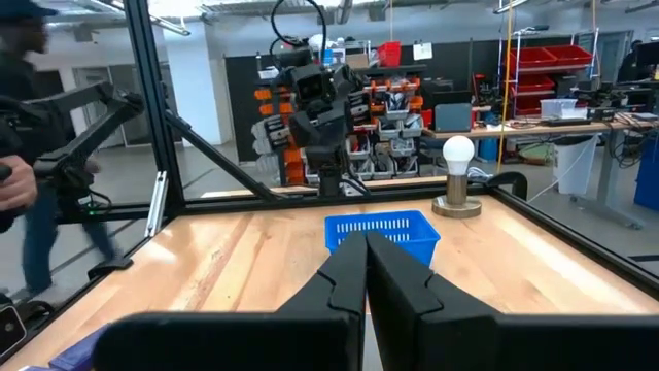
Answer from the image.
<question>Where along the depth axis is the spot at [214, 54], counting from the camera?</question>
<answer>Measured from the camera, the spot at [214, 54] is 4.51 metres away.</answer>
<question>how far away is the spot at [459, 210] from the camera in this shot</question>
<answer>The distance between the lens and the spot at [459, 210] is 0.64 metres.</answer>
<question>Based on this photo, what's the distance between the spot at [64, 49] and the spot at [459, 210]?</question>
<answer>A straight line from the spot at [64, 49] to the spot at [459, 210] would be 5.45 metres long.</answer>
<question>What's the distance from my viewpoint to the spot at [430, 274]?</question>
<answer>In camera coordinates, the spot at [430, 274] has a depth of 0.07 metres.</answer>
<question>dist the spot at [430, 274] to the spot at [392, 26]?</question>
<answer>The distance separating the spot at [430, 274] and the spot at [392, 26] is roughly 4.72 metres.</answer>
